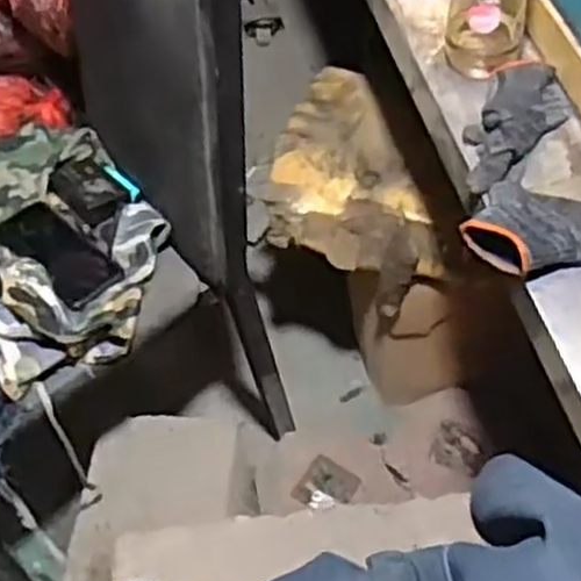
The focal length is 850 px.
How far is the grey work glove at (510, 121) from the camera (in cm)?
78.9
